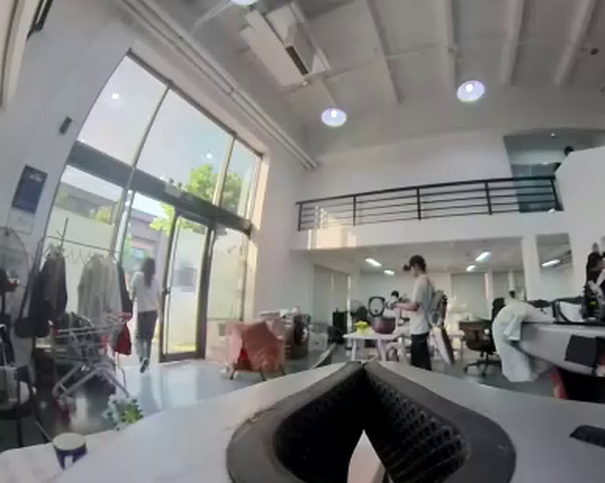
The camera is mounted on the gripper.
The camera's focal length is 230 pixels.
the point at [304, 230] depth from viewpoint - 5.750 metres
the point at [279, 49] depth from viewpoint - 3.457 metres
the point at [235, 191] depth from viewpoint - 4.938 metres
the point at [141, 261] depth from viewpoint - 3.309 metres
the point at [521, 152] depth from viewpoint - 4.304 metres
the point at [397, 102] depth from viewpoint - 5.052 metres
